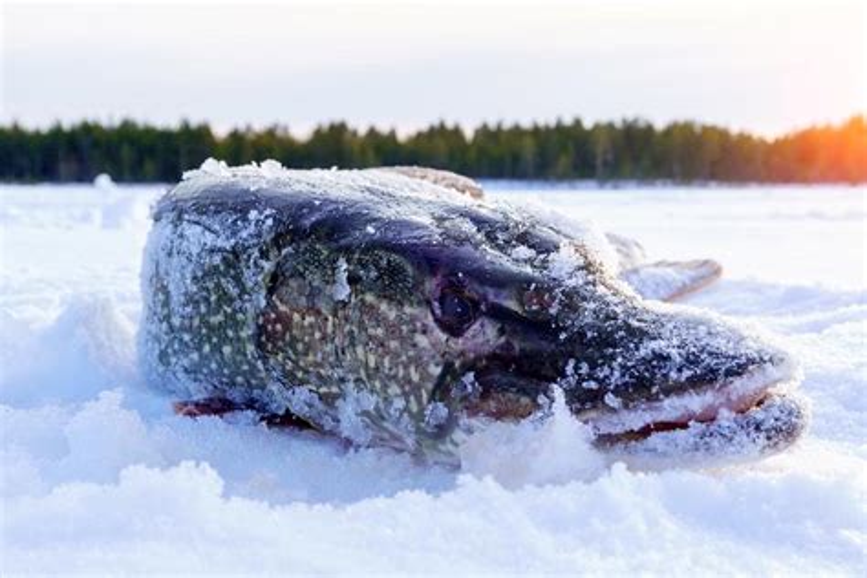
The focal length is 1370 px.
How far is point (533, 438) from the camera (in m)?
0.412
